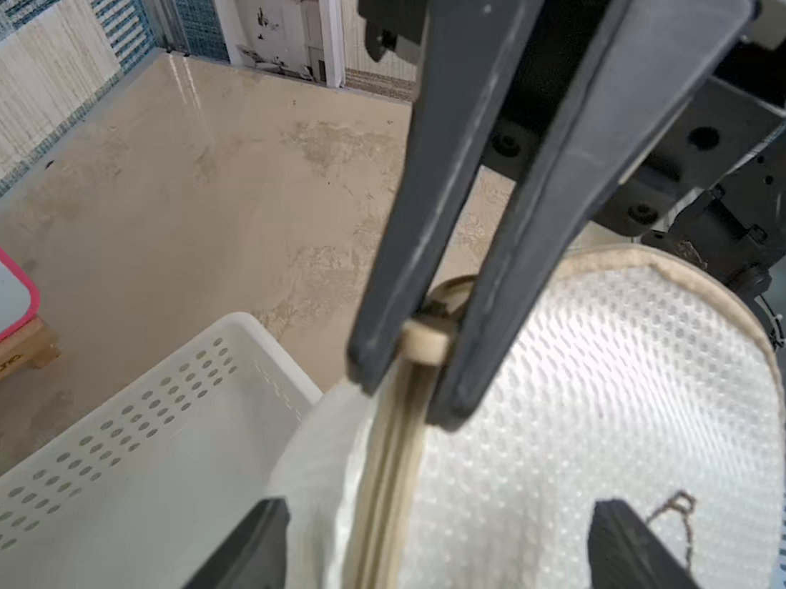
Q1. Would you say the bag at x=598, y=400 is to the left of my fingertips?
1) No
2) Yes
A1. 1) No

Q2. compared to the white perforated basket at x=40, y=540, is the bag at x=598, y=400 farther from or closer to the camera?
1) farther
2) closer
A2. 2) closer

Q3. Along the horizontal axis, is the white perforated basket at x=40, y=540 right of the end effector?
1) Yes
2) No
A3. 2) No

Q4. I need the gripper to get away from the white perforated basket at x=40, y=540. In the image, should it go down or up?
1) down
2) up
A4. 2) up

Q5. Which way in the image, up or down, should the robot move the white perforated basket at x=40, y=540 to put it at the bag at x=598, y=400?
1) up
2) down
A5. 1) up

